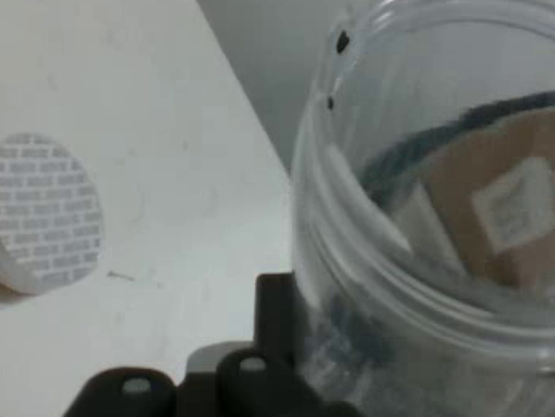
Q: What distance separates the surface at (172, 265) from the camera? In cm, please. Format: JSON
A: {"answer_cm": 64.8}
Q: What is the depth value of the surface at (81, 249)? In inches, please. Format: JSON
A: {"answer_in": 15.7}
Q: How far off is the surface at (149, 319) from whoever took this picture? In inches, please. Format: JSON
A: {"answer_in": 24.0}
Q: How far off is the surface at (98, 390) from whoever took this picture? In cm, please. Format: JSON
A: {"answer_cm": 13.7}
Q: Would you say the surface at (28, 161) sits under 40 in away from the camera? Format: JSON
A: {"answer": true}
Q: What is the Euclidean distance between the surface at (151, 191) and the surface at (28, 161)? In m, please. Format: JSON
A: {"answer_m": 0.267}
